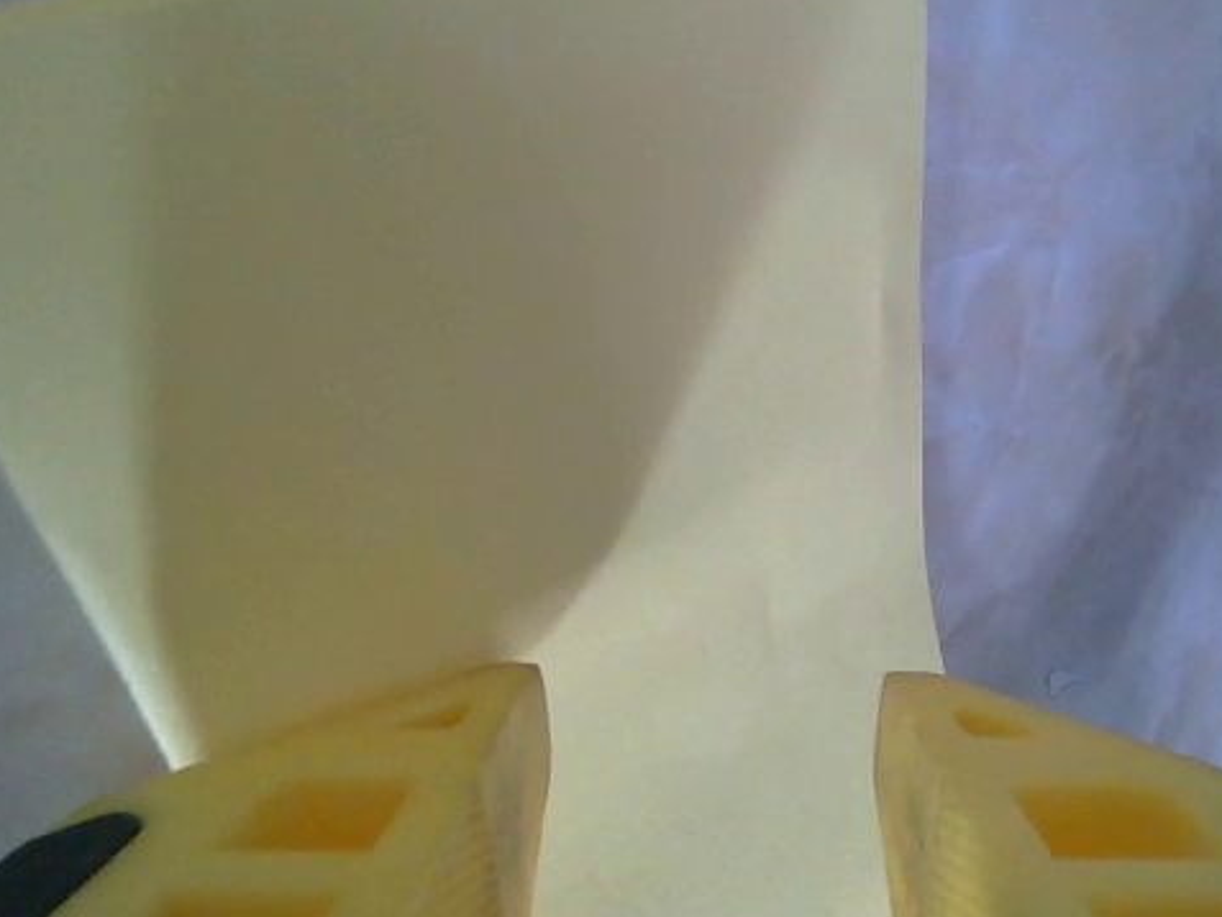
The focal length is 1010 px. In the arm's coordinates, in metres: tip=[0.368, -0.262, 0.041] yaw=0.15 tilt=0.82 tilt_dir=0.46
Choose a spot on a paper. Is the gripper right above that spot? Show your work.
Paper: pixel (423, 306)
Where the gripper would land: (621, 666)
Error right in the picture ≈ -0.018 m
Error up in the picture ≈ 0.039 m
Picture right, in the arm's axes = (cos(yaw), sin(yaw)) = (cos(0.15), sin(0.15)) = (0.989, 0.149)
Picture up, in the arm's axes = (-sin(yaw), cos(yaw)) = (-0.149, 0.989)
Move = error right * picture right + error up * picture up = -0.018 * (0.989, 0.149) + 0.039 * (-0.149, 0.989) = (-0.024, 0.036) m
New position = tip + move = (0.368, -0.262) + (-0.024, 0.036) = (0.344, -0.226) m
Distance to move = sqrt((-0.024)^2 + 0.036^2) = 0.043 m
Lined up (within 0.02 m)? 0.043 >= 0.02, so no
